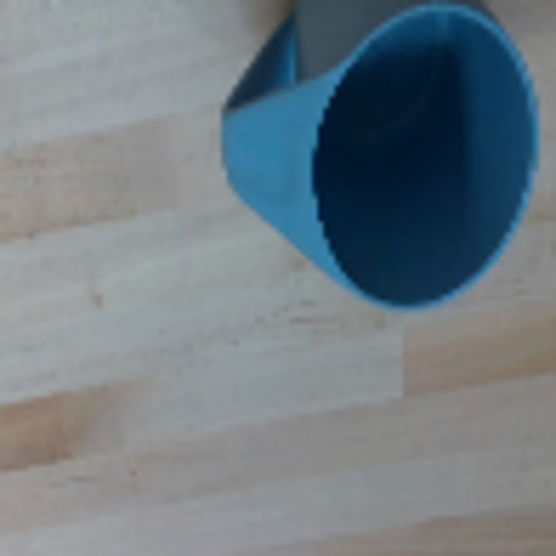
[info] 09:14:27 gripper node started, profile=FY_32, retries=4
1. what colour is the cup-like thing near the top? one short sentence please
it's blue.
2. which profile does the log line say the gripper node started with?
profile FY_32
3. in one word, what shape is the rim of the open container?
oval
4. Depth of pixel (190, 263) from the viewer, in cm? Round it.
around 36 centimetres
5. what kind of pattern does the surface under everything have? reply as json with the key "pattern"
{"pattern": "wood grain"}
